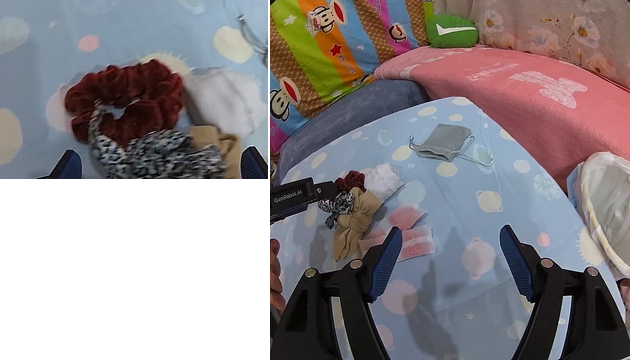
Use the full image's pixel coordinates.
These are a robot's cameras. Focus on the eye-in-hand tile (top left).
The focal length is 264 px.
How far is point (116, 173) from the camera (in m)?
0.140
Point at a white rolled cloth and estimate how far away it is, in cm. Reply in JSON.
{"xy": [225, 98], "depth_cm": 19.6}
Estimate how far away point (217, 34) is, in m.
0.271
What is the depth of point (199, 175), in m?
0.146
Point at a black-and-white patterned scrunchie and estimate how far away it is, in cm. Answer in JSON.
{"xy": [154, 166], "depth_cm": 14.7}
